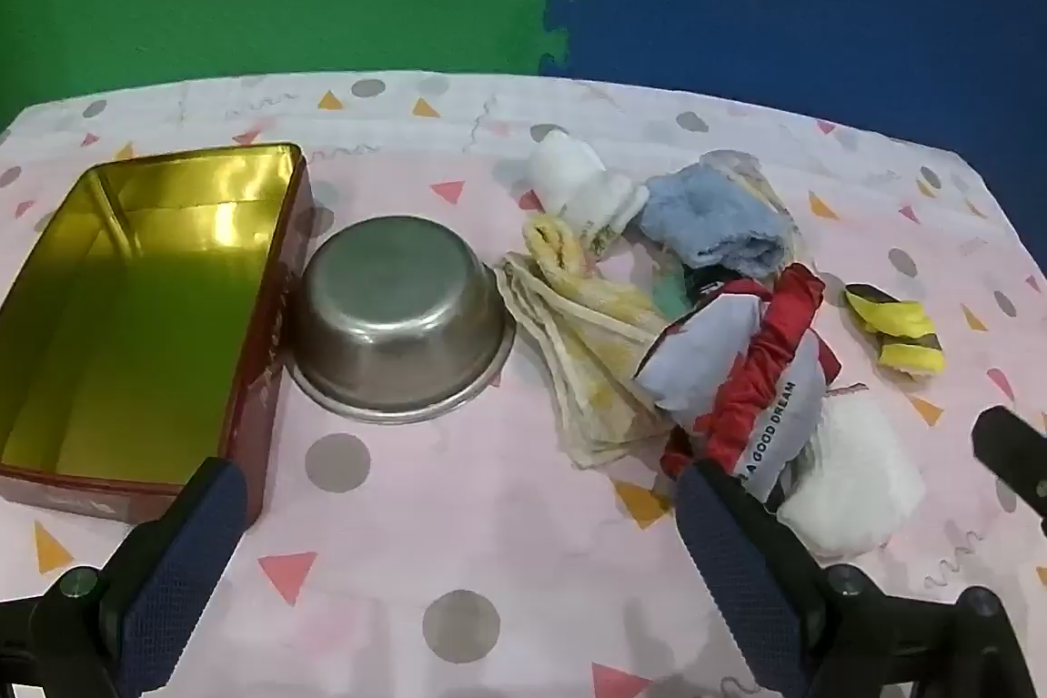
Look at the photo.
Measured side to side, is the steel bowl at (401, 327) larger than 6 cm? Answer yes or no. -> Yes.
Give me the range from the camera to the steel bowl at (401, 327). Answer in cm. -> 26.1 cm.
